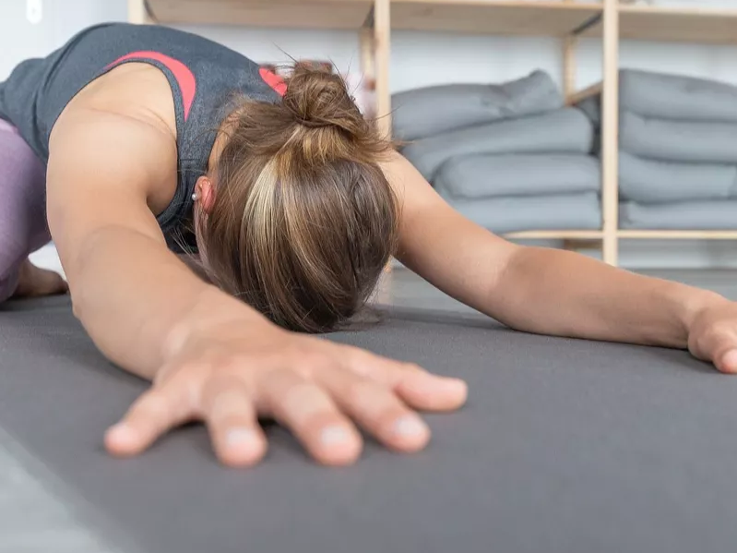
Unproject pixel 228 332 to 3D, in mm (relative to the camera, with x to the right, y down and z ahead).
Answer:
(-81, 32, 509)

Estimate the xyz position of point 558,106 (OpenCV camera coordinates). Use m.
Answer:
(0.60, -0.53, 2.72)

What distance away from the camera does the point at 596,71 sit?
3022mm

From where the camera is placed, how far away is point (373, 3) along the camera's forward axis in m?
2.54

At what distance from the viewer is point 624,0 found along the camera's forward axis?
2768mm

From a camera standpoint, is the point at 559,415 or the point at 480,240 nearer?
the point at 559,415

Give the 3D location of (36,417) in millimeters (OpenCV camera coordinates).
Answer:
(-198, 84, 532)

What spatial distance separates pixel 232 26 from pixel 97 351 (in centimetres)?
227

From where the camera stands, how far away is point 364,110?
3.53ft

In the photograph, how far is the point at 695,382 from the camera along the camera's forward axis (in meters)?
0.65

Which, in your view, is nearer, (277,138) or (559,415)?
(559,415)

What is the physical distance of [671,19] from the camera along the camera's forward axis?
2.72 m

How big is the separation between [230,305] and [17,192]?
2.75ft

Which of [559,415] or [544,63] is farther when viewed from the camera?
[544,63]

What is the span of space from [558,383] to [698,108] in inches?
89.7

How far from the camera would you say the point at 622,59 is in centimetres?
304

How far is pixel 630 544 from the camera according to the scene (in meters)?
0.33

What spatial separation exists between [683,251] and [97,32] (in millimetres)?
2420

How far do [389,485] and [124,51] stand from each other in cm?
84

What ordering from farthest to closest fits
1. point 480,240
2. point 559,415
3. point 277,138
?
point 480,240 > point 277,138 > point 559,415

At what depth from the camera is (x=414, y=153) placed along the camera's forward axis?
259 cm

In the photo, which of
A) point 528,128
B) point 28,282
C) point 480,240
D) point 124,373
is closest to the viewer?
point 124,373

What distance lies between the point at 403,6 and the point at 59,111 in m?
1.71
